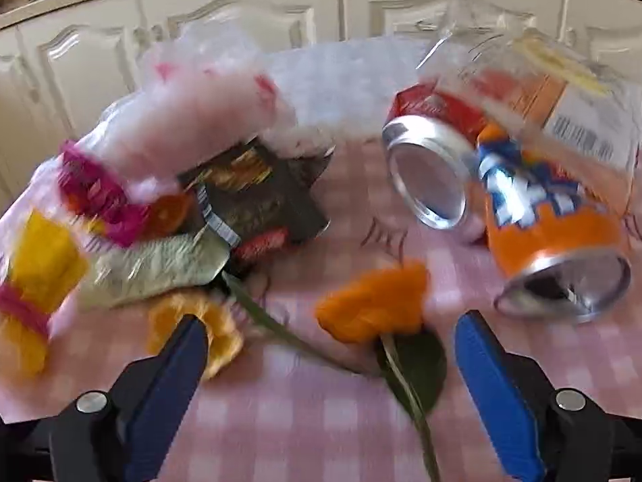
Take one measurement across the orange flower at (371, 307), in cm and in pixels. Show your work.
Physical size ≈ 4.2 cm
Endpoints: (318, 323), (424, 293)
Apparent size = √((424 - 318)² + (323 - 293)²) = 110 px
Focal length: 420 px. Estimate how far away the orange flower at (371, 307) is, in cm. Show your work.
Depth = focal length · physical size / apparent size = 420 · 4.2 / 110 = 16.0 cm
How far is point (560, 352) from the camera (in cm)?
14.7
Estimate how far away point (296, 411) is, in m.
0.14
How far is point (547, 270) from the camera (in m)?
0.14
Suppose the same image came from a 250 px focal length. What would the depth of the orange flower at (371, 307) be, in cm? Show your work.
Depth = focal length · physical size / apparent size = 250 · 4.2 / 110 = 9.5 cm
